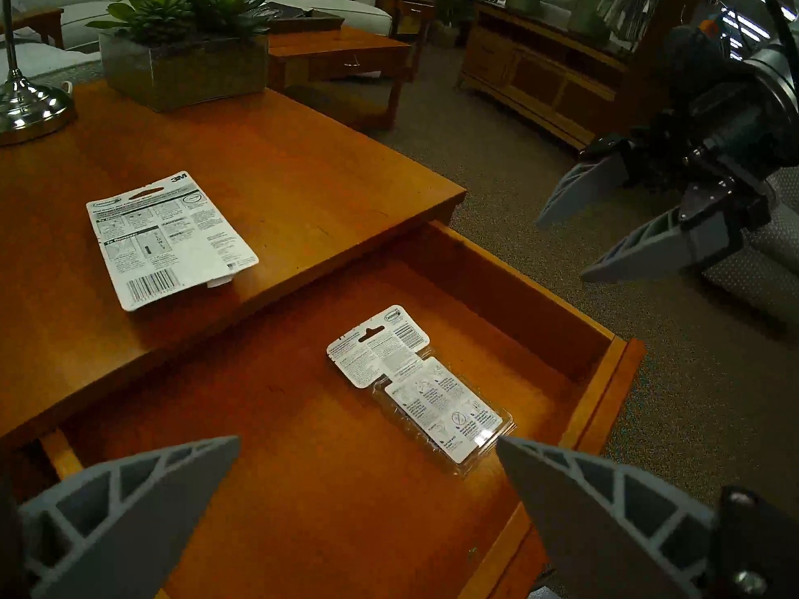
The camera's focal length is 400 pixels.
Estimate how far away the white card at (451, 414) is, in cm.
35.7
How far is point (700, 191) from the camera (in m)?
0.187
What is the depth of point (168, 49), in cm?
46.5
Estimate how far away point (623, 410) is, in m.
1.110
